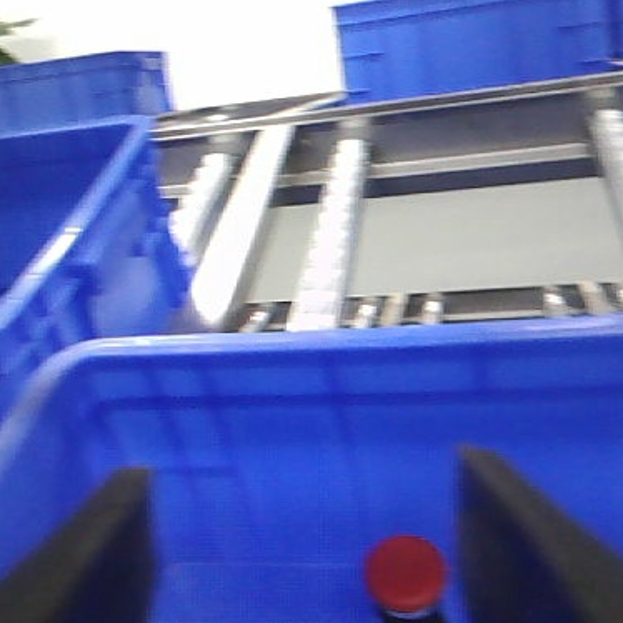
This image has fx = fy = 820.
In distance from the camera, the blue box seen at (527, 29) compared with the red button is farther.
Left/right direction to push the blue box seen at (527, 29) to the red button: left.
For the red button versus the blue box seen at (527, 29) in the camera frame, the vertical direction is down.
